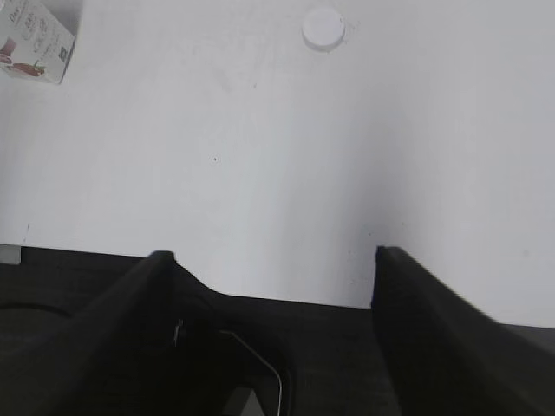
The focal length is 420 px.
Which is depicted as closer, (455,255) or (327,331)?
(455,255)

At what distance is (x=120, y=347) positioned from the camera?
3.22 inches

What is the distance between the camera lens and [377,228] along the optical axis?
1.198 feet

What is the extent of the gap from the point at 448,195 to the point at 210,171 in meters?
0.210

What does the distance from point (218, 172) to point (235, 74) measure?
9.6 centimetres

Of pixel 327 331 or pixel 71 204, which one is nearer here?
pixel 71 204

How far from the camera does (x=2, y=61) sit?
0.371m

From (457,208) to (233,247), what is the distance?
194mm

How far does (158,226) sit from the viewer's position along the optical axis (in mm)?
379

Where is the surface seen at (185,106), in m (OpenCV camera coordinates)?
(-0.089, -0.081, 0.400)

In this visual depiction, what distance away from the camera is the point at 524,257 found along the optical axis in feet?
1.154

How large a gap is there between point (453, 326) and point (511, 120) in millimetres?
351

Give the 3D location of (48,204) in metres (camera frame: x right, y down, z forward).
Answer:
(-0.210, 0.012, 0.390)

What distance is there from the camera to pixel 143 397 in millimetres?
96

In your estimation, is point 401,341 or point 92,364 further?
point 401,341

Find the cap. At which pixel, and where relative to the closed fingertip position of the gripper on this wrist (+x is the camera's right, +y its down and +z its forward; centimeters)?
[323,29], offset (4.3, -17.9, 28.0)

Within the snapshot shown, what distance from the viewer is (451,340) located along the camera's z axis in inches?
2.98

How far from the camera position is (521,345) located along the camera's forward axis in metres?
0.074
